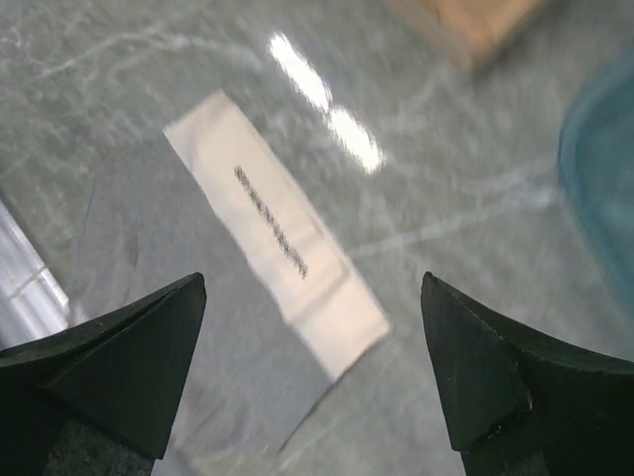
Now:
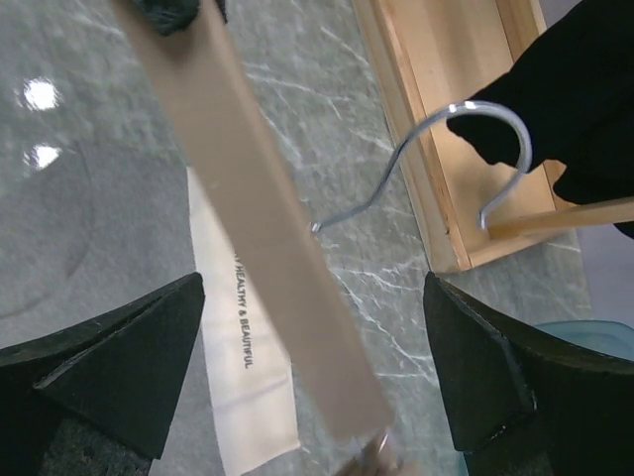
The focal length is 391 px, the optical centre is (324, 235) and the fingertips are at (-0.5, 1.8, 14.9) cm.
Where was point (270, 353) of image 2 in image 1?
[320, 254]
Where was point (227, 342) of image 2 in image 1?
[275, 262]
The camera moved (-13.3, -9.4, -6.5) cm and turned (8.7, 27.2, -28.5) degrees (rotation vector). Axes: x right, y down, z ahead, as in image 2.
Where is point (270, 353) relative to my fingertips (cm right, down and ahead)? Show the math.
Match in image 1: (320, 254)
Lens distortion: small
With the camera's turn undone = (320, 254) rotated by (-8.7, -27.2, 28.5) degrees = (97, 264)
Shift in x = 97 − 270 = -173 px
Pixels from centre = 97 − 324 = -227 px
Depth = (focal length × move right − pixels from centre × move ahead) / shift = (391 × (-13.3) − (-227) × (-6.5)) / (-173) = (-5200.3 − 1475.5) / (-173) = -6675.8 / (-173) = 38.6 cm
Right of the camera = (x − centre x) × depth / focal length = (270 − 324) × 38.6 / 391 = -5.3 cm
Down from the camera = (y − centre y) × depth / focal length = (353 − 235) × 38.6 / 391 = 11.6 cm
Offset = (right, down, depth) − fingertips = (-5.3, 11.6, 38.6) − (-0.5, 1.8, 14.9) = (-4.8, 9.8, 23.7) cm
Would the fingertips close on that exact spot? no
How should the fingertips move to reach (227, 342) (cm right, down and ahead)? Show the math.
Match in image 1: (275, 262)
Lens distortion: small
With the camera's turn undone = (275, 262) rotated by (-8.7, -27.2, 28.5) degrees = (36, 247)
Shift in x = 36 − 227 = -191 px
Pixels from centre = 36 − 324 = -288 px
Depth = (focal length × move right − pixels from centre × move ahead) / shift = (391 × (-13.3) − (-288) × (-6.5)) / (-191) = (-5200.3 − 1872) / (-191) = -7072.3 / (-191) = 37.0 cm
Right of the camera = (x − centre x) × depth / focal length = (227 − 324) × 37.0 / 391 = -9.2 cm
Down from the camera = (y − centre y) × depth / focal length = (342 − 235) × 37.0 / 391 = 10.1 cm
Offset = (right, down, depth) − fingertips = (-9.2, 10.1, 37.0) − (-0.5, 1.8, 14.9) = (-8.7, 8.3, 22.1) cm
Would the fingertips close on that exact spot? no
